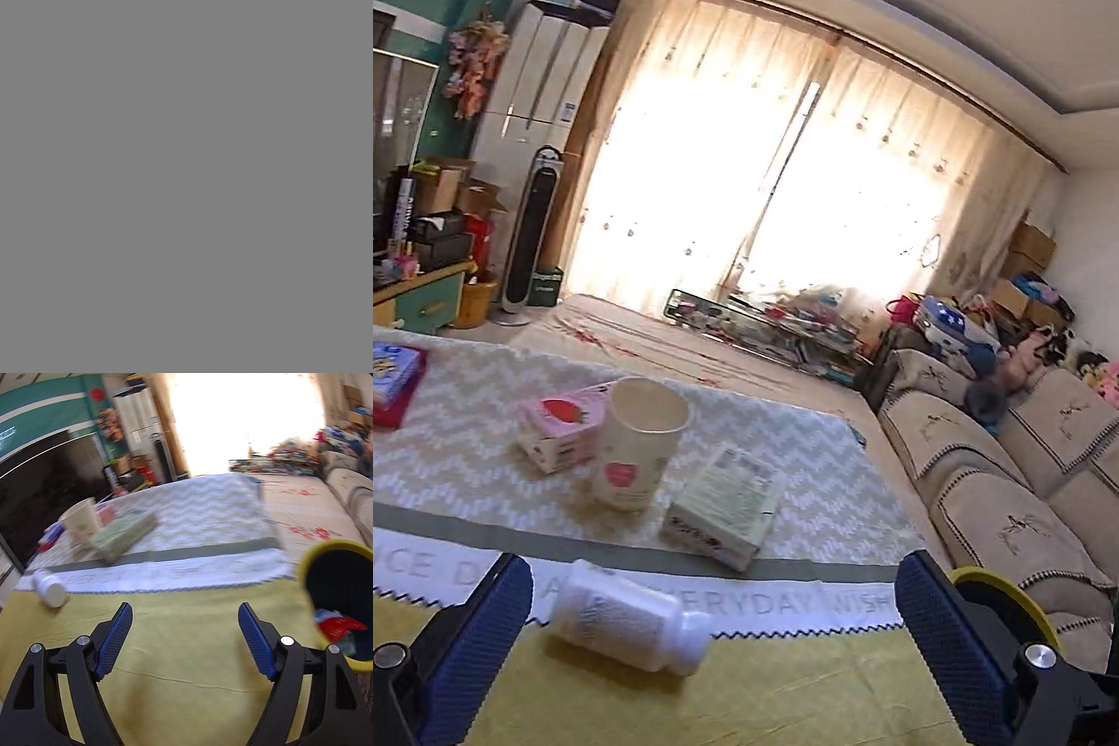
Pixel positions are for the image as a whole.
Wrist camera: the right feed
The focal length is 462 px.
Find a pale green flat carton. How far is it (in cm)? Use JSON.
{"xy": [724, 511], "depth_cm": 34.7}
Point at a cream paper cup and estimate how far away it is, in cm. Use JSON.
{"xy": [638, 451], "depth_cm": 31.7}
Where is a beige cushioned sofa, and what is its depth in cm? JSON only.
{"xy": [1079, 481], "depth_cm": 148.8}
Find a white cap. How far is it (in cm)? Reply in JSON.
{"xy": [690, 644], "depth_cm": 22.7}
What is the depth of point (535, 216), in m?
2.10
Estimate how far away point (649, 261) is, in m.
2.77
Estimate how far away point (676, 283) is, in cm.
284.2
